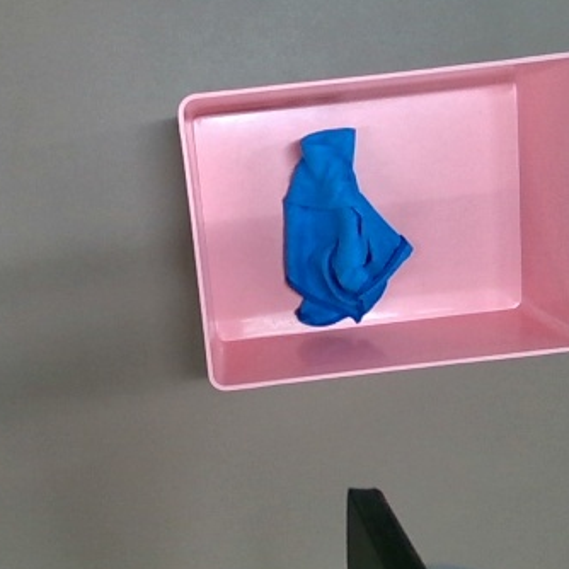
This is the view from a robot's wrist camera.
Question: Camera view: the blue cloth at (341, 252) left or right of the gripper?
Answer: Right.

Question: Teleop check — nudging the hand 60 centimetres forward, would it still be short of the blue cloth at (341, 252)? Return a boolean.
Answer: False

